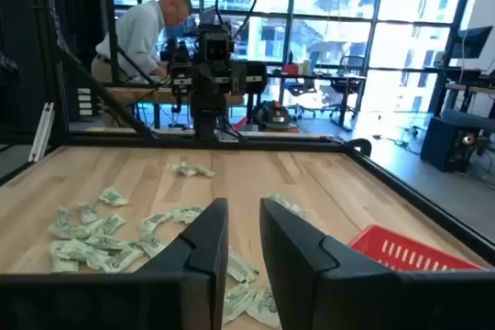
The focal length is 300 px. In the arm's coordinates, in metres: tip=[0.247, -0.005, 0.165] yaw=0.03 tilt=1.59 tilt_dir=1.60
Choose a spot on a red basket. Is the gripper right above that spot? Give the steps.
Red basket: pixel (400, 252)
Spot straight below the gripper: below the picture
Offset right in the picture ≈ 0.185 m
Offset up in the picture ≈ 0.178 m
Picture right, in the arm's axes = (cos(yaw), sin(yaw)) = (cos(0.03), sin(0.03)) = (1.000, 0.030)
Picture up, in the arm's axes = (-sin(yaw), cos(yaw)) = (-0.030, 1.000)
Move = offset right × picture right + offset up × picture up = 0.185 × (1.000, 0.030) + 0.178 × (-0.030, 1.000) = (0.180, 0.184) m
Goal = tip + move = (0.247, -0.005) + (0.180, 0.184) = (0.427, 0.179) m
Distance to move = √(0.180² + 0.184²) = 0.257 m
Lined up (within 0.02 m)? 0.257 ≥ 0.02, so no
